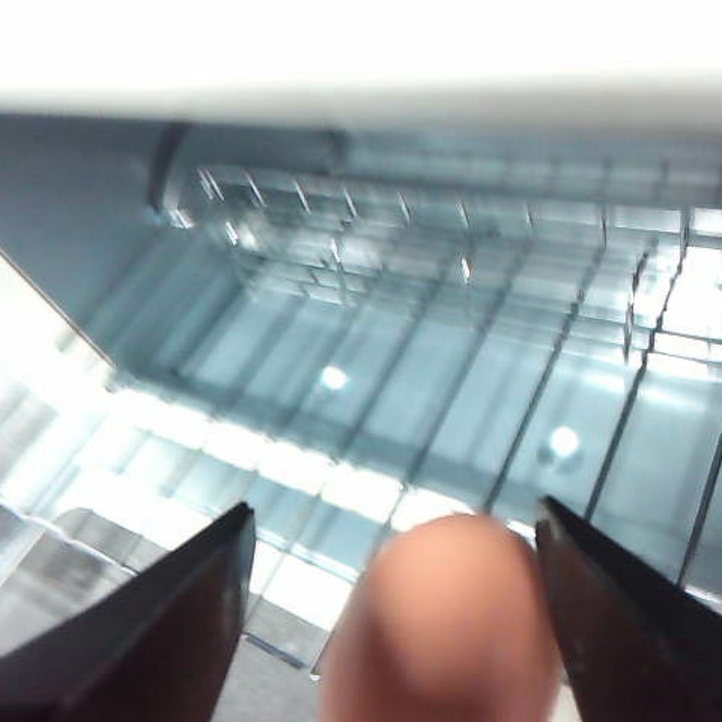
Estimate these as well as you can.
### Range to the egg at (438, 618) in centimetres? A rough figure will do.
11 centimetres.

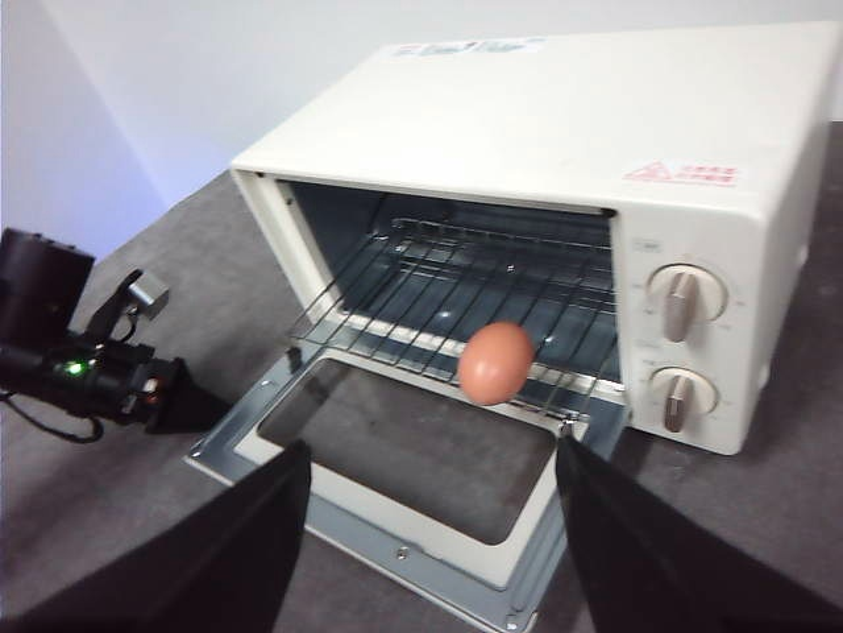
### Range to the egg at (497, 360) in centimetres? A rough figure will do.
38 centimetres.

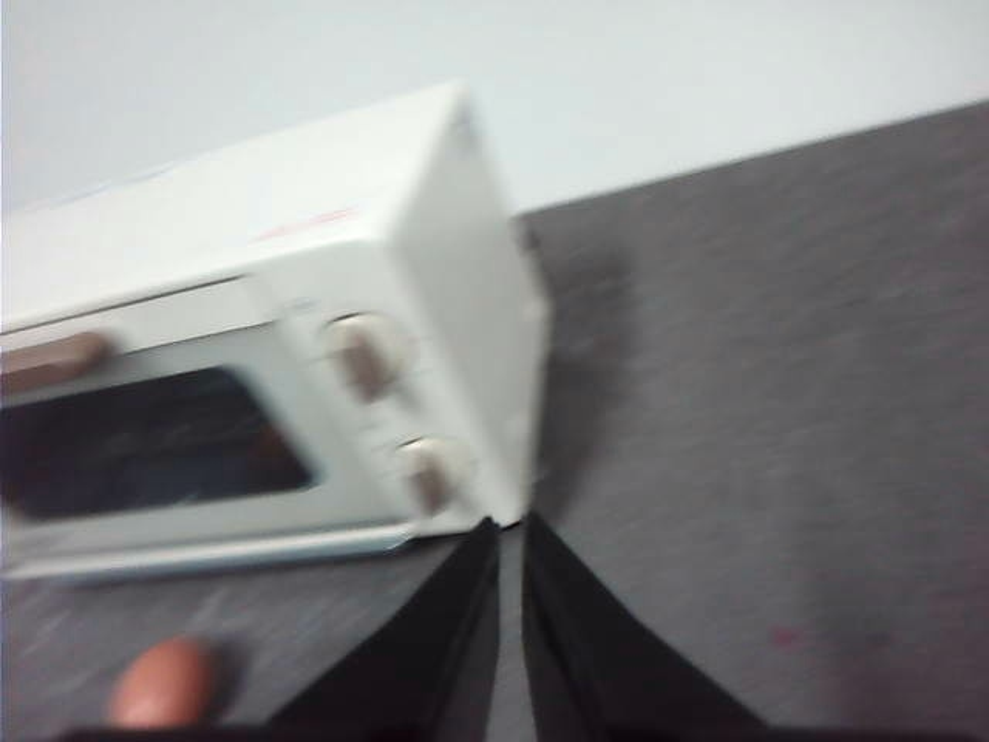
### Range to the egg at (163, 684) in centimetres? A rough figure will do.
35 centimetres.

